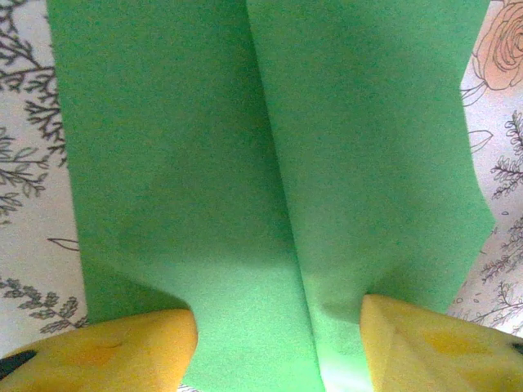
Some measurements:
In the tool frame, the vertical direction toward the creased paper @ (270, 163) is up.
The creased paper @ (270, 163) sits 4.5 cm from the gripper's fingertips.
